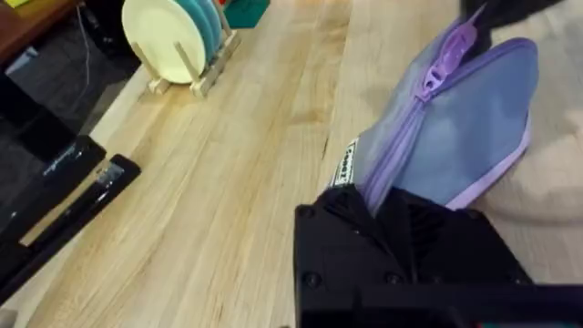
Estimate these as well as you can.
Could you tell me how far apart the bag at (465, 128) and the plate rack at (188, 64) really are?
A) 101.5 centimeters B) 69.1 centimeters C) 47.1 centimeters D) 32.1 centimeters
D)
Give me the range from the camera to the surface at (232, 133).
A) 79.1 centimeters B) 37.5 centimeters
B)
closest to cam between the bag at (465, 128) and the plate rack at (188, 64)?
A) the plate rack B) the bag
B)
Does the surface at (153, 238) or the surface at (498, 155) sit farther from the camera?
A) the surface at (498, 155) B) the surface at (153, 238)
B)
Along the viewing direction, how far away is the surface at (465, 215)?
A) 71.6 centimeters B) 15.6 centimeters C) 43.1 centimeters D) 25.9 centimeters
B)
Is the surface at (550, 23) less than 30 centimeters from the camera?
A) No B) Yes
A)
